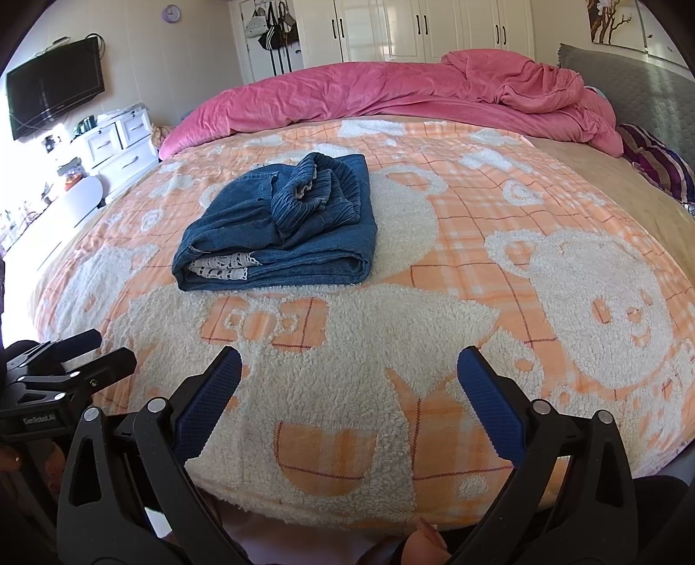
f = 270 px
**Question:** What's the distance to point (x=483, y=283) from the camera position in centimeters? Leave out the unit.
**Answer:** 18.5

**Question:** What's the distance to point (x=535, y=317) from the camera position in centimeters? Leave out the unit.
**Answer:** 15.1

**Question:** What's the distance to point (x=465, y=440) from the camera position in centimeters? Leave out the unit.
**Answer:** 11.3

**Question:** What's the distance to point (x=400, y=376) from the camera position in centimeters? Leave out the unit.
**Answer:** 14.4

